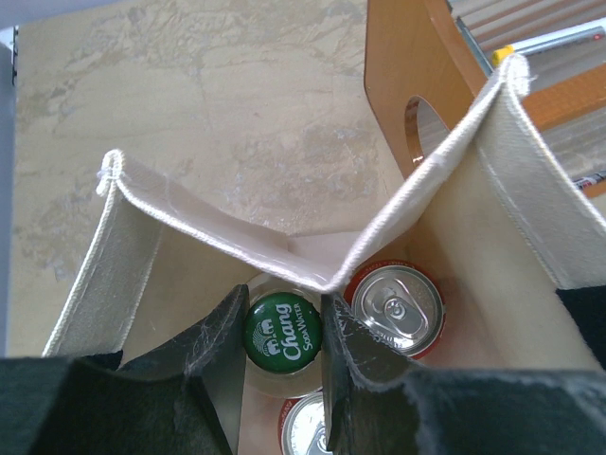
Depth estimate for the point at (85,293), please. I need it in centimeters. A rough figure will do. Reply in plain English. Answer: The point at (85,293) sits 10 cm from the camera.
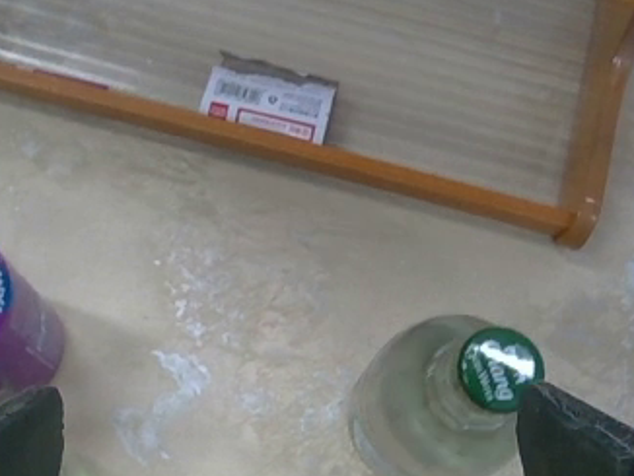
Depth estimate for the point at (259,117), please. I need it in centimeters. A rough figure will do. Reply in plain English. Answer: The point at (259,117) sits 42 cm from the camera.
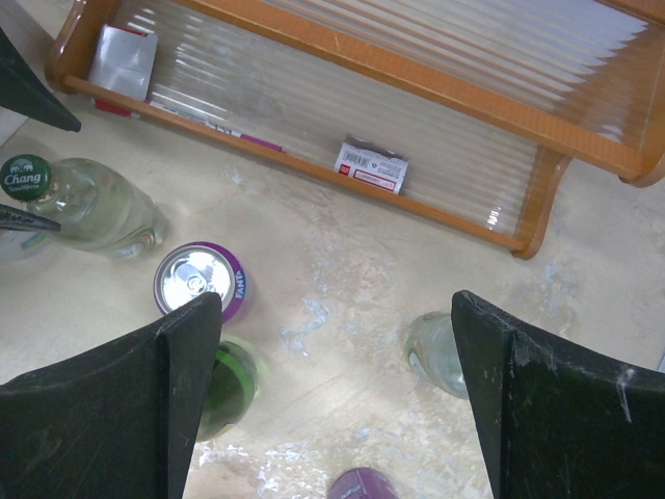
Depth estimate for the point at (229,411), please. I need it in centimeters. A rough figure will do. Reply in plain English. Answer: The point at (229,411) sits 28 cm from the camera.
